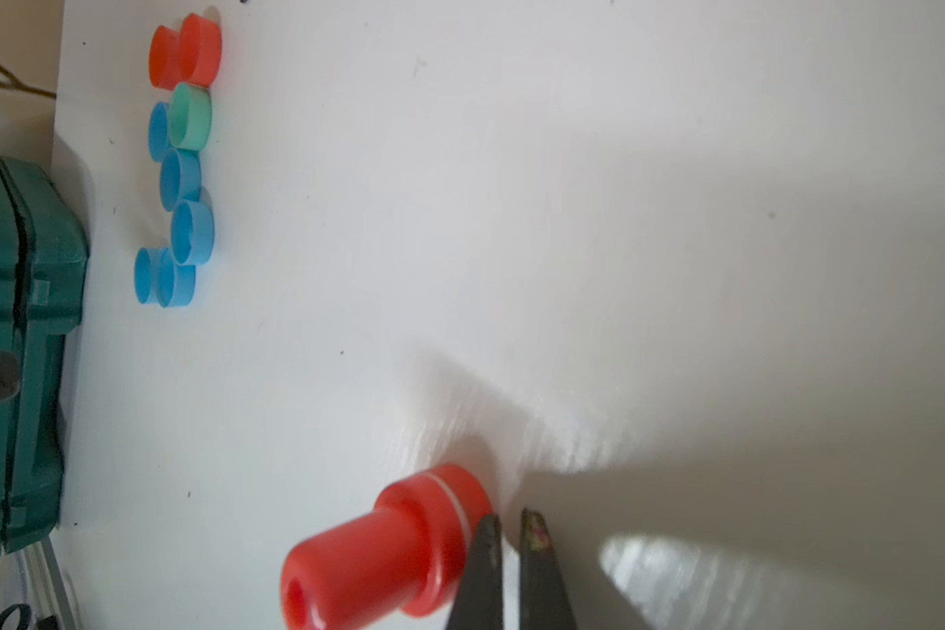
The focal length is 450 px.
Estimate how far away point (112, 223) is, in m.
0.274
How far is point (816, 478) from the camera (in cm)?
6.8
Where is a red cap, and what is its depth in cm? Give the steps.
Pixel: (387, 563)
Edges: (358, 517), (421, 615)
Size in the image = √((421 - 358)² + (615 - 517)²) = 117 px
Actual size ≈ 2.3 cm
Distance from the camera = focal length × actual size / size in the image = 450 × 2.3 / 117 = 8.8 cm
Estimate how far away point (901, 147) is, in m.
0.061
